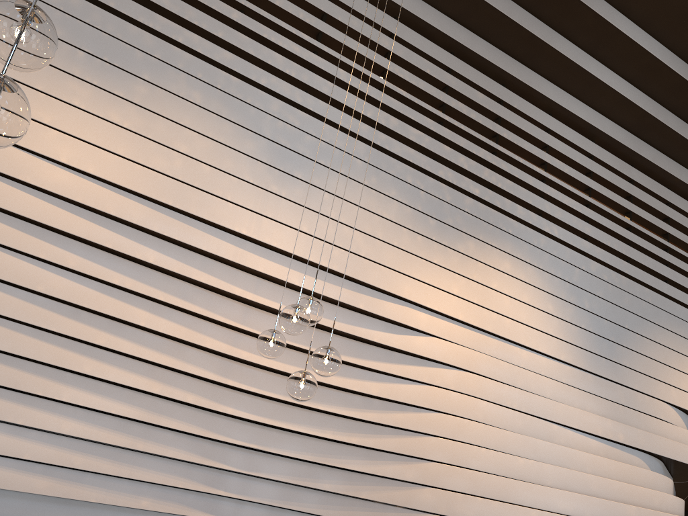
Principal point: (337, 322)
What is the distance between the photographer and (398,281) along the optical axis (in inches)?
171

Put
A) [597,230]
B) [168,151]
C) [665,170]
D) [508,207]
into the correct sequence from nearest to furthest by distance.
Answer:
1. [168,151]
2. [508,207]
3. [597,230]
4. [665,170]

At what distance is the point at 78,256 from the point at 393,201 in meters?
2.23

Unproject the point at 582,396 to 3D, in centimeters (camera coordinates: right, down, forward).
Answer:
(210, 64, 508)

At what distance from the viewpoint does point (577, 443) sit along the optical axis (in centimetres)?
493

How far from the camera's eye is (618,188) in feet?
19.4

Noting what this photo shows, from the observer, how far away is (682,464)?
5575 mm

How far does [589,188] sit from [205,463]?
434 cm

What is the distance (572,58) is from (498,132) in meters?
0.90

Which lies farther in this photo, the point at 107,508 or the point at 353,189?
the point at 353,189

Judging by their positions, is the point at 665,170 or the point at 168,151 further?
the point at 665,170

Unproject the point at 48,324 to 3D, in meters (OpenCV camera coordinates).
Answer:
(-1.64, 0.02, 3.37)

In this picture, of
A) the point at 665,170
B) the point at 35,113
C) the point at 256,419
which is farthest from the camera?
the point at 665,170

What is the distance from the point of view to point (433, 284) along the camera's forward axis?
4.49 metres

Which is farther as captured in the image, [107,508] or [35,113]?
[107,508]

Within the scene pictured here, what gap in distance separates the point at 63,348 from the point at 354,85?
2762 millimetres

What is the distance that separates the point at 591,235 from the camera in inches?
216

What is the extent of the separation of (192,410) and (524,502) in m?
2.47

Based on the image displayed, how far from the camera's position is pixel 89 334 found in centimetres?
350

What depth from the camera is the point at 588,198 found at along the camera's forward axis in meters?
5.57

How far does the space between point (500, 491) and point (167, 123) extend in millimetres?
3387

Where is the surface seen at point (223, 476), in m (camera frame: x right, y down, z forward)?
(-0.82, 1.11, 4.25)

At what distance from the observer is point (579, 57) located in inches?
205
